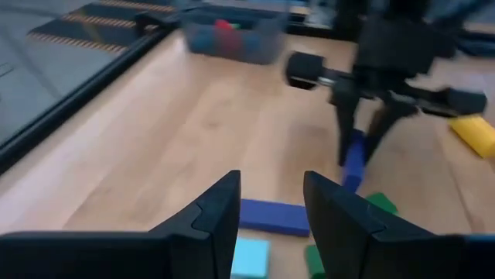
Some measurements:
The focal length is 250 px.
Measured from the camera, the light blue cube at column 251, row 254 is 20.3 cm away.
To line the gripper up with the light blue cube at column 251, row 254, it should move 0.9 cm to the left and 10.0 cm down.
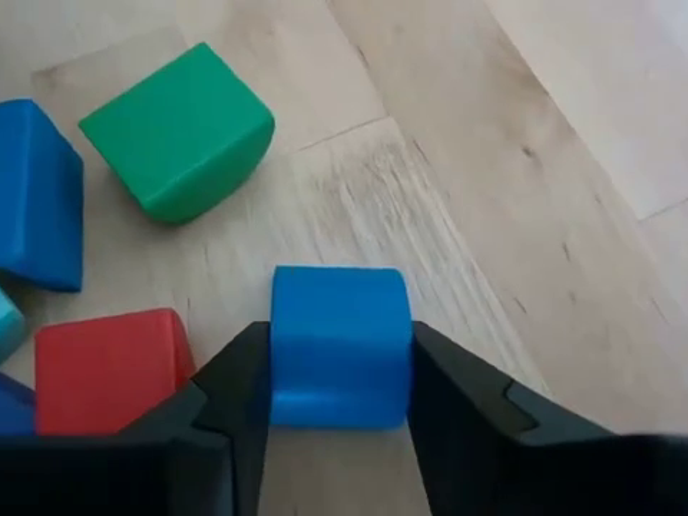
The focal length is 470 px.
Measured from the camera, the red block at column 113, row 360 is 9.3 cm away.
